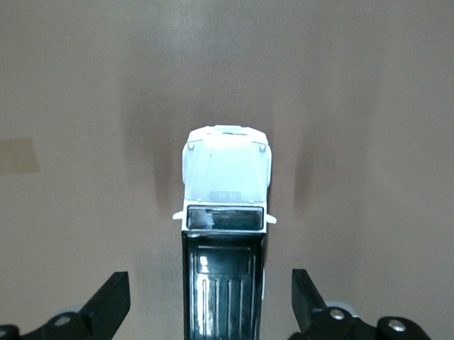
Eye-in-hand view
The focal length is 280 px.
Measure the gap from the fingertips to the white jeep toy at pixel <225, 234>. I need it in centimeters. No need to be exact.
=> 4 centimeters
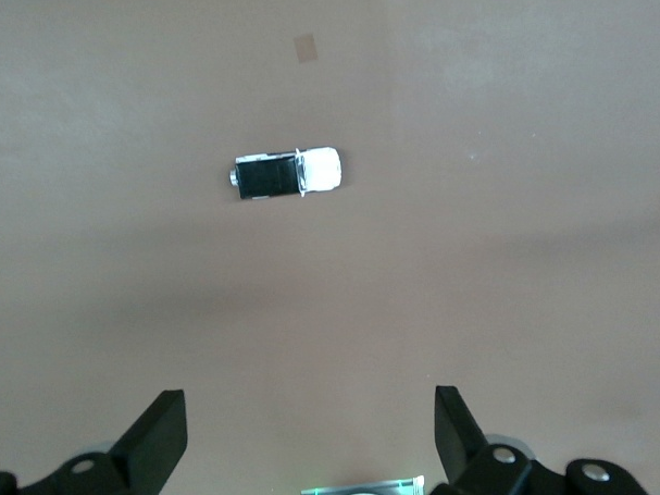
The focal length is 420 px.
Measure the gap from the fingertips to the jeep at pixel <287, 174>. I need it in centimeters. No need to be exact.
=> 37 centimeters
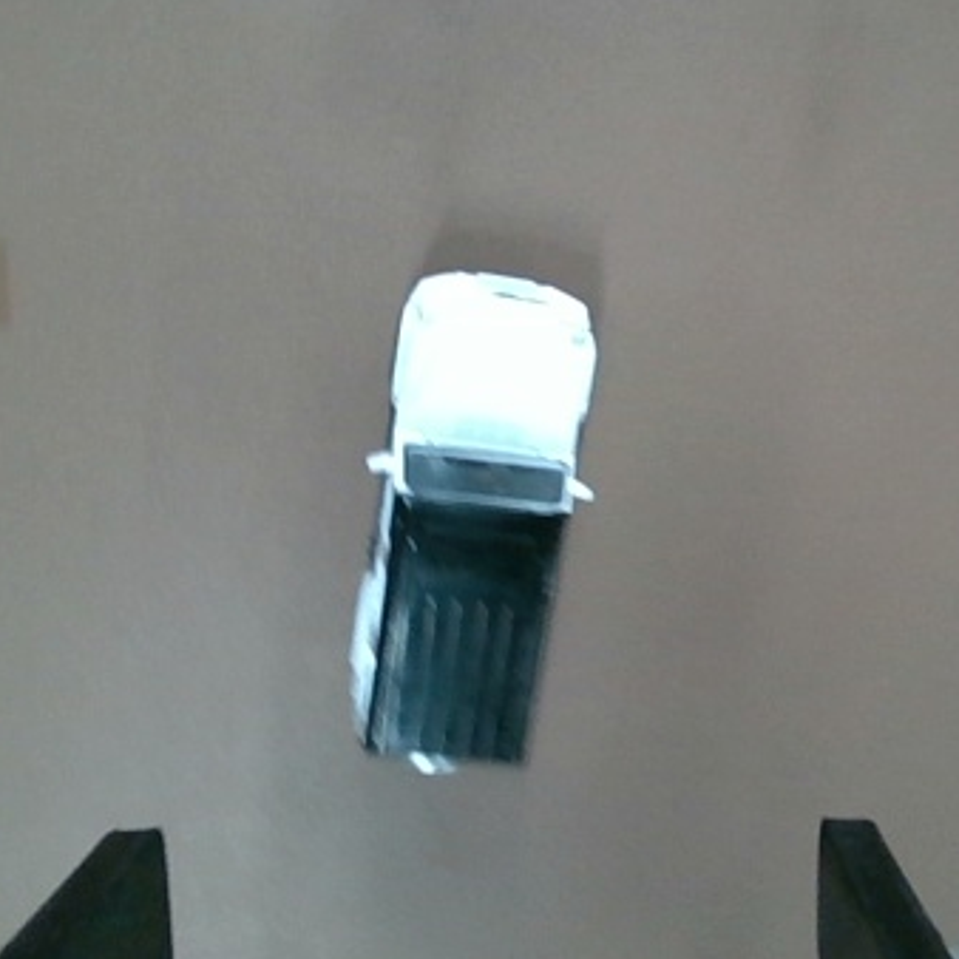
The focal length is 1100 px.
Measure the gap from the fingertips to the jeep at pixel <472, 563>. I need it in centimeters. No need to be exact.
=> 12 centimeters
